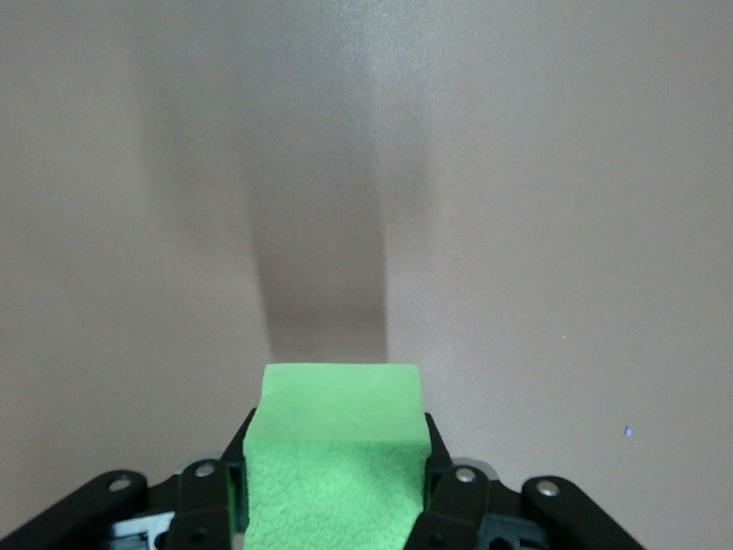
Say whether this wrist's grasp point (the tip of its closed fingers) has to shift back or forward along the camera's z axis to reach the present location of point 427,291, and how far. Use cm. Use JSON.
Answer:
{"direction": "forward", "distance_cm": 7.8}

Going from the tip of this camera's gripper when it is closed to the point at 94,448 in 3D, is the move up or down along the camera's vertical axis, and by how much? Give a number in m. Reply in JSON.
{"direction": "down", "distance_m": 0.037}

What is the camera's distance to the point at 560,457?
0.860 ft

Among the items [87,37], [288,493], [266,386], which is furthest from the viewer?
[87,37]

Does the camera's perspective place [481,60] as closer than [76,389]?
Yes

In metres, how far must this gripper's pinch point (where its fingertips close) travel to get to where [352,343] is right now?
0.088

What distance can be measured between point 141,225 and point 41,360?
99mm

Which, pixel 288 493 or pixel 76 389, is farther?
pixel 76 389

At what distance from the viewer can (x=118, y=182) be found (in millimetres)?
230

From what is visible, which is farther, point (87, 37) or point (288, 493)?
point (87, 37)

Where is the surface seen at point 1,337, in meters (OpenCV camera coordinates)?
(-0.205, 0.032, 0.245)

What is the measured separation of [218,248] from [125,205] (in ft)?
0.173

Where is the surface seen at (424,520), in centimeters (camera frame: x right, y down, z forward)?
(1.1, 4.9, 9.0)

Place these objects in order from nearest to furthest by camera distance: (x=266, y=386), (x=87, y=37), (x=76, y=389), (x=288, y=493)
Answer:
1. (x=288, y=493)
2. (x=266, y=386)
3. (x=87, y=37)
4. (x=76, y=389)

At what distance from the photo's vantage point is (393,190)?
23.3 cm

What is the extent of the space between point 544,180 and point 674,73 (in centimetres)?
8.2

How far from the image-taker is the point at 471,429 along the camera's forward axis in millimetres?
258

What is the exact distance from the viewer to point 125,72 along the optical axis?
0.221 metres

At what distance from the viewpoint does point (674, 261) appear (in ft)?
0.792

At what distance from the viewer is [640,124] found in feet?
0.748

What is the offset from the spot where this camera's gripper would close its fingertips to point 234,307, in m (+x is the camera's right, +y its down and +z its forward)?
(-0.064, -0.047, 0.079)

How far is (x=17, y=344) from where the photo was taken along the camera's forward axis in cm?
24.6

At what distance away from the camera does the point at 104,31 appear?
21.7 centimetres

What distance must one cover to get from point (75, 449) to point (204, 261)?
0.139m

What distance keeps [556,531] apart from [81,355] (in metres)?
0.253

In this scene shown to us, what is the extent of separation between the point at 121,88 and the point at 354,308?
6.43 inches

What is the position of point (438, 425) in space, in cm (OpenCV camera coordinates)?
(3.9, 8.5, 25.7)
